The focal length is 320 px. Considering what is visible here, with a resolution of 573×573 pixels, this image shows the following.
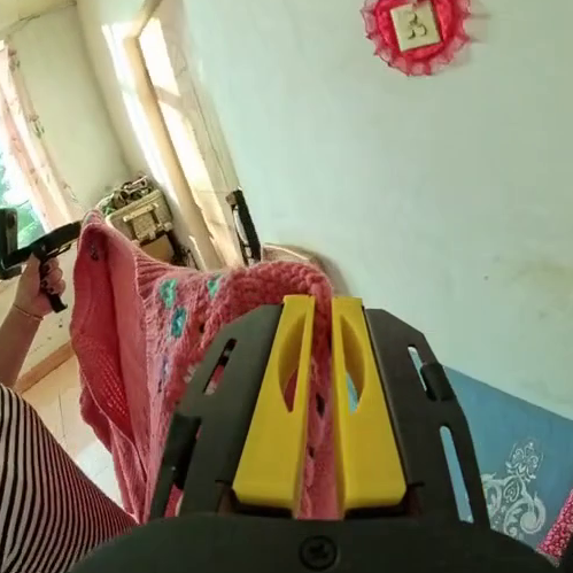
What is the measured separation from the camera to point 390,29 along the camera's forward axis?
1.932 feet

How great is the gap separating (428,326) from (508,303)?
29.2cm

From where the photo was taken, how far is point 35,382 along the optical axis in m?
2.633

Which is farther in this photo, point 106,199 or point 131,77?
point 106,199

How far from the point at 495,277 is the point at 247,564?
83.7 cm

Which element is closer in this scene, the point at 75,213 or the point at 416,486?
the point at 416,486

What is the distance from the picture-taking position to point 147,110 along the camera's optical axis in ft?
6.093

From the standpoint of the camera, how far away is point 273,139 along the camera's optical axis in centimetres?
109.2

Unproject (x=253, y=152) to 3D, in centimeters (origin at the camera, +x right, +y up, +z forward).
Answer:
(-14.0, 53.7, 122.6)

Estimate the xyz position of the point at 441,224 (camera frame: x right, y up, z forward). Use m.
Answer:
(0.394, 0.164, 0.752)

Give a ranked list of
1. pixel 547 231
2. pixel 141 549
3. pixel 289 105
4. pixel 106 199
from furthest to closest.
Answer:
pixel 106 199 > pixel 289 105 > pixel 547 231 > pixel 141 549

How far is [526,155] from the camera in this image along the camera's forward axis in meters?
0.508

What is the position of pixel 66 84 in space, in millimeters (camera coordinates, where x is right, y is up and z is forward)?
(-2036, 1833, 2213)

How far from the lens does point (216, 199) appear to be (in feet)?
6.032

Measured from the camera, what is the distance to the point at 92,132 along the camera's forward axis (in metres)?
2.473

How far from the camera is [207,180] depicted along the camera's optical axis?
1807 millimetres

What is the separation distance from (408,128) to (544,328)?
1.988ft

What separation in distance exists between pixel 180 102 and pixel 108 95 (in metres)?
1.427

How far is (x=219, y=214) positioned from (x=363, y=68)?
135.3 cm

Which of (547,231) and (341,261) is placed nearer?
(547,231)

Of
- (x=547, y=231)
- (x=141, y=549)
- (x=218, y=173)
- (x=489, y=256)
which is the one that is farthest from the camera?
(x=218, y=173)

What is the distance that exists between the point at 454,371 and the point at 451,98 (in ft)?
2.615

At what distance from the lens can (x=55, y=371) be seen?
272.6 centimetres
